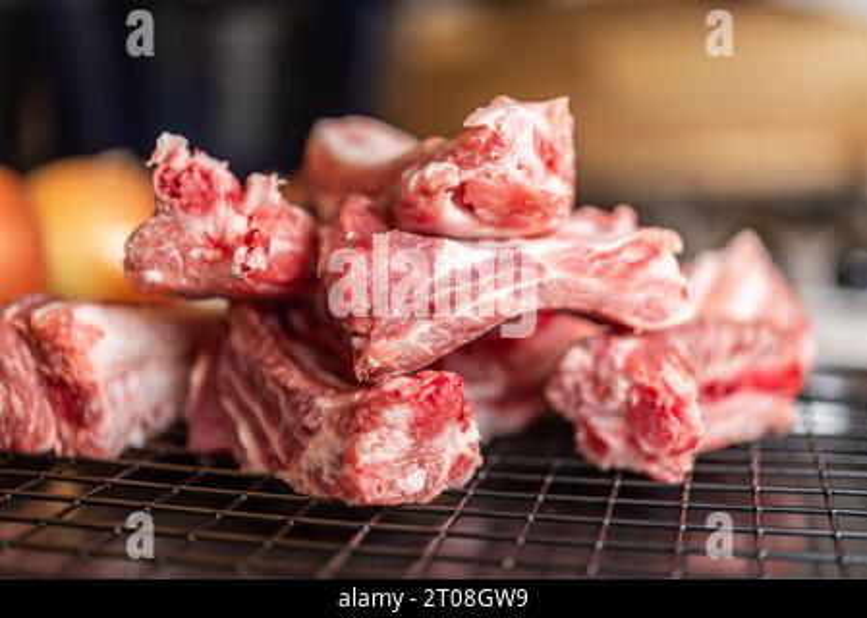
Question: Camera-to-red raw meat at (477, 308) range?
A) 52.1 cm
B) 30.3 cm
Answer: A

Question: Camera-to-orange fruit in background at (89, 221) range?
A) 44.7 cm
B) 74.4 cm
Answer: B

Question: Camera-to-point (732, 286) range?
A) 260.2 cm
B) 62.9 cm
C) 30.9 cm
D) 127.9 cm
Answer: B

Question: Camera-to-point (151, 277) range?
A) 130.8 cm
B) 84.2 cm
C) 203.2 cm
D) 54.2 cm
Answer: D

Question: Camera-to-point (56, 348) range?
A) 55.5 cm
B) 36.3 cm
Answer: A

Question: Camera-to-point (26, 55) range?
A) 368.8 cm
B) 154.6 cm
C) 238.8 cm
D) 100.1 cm
Answer: D

